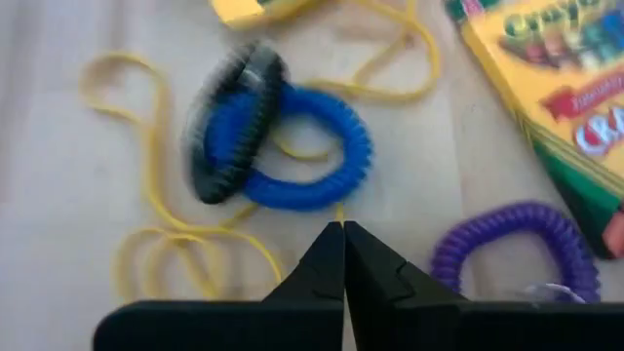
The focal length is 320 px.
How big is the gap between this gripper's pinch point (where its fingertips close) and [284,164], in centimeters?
3.5

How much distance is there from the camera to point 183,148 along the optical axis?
125 millimetres

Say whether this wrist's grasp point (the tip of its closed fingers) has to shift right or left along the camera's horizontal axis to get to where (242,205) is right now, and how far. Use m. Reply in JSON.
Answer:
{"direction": "left", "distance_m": 0.037}

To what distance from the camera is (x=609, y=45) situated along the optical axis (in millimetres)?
117

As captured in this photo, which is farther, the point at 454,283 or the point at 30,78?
the point at 30,78

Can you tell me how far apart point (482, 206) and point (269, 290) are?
84 millimetres

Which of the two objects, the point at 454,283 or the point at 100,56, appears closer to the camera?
the point at 454,283

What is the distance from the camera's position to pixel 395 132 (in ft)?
0.405

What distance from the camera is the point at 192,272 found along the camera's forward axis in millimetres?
115

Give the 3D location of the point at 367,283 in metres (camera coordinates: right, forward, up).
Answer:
(0.012, 0.073, -0.024)

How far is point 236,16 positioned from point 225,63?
1.9 centimetres

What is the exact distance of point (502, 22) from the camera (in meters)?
0.122

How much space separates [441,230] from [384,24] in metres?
0.088

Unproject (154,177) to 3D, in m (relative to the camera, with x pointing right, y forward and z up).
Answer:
(-0.062, 0.122, 0.000)

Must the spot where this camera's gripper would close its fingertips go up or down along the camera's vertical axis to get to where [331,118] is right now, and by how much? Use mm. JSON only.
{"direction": "up", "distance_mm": 41}

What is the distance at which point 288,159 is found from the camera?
123mm

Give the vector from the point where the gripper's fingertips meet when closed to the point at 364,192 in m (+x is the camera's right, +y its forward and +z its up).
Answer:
(0.009, 0.010, 0.014)

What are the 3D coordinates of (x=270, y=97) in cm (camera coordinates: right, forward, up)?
(-1.5, 11.0, 2.8)

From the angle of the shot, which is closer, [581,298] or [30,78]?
[581,298]

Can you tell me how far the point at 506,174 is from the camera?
0.390 ft

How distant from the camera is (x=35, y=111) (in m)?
0.130

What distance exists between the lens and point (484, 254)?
0.113 m

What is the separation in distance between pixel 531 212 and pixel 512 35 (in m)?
0.067

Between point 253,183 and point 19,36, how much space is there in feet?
0.425

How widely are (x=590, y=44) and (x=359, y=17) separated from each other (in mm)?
88
